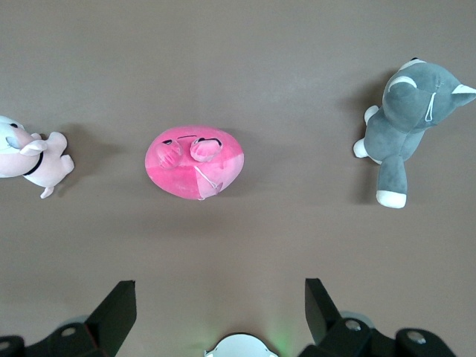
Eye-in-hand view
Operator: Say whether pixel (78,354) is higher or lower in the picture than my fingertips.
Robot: Lower.
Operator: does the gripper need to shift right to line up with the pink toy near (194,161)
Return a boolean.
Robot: False
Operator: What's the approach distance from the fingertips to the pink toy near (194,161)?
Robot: Approximately 33.5 cm.
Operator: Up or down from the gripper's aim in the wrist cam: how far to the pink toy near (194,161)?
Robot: 5.2 cm up.
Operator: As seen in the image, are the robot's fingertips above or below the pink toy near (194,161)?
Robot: Below.
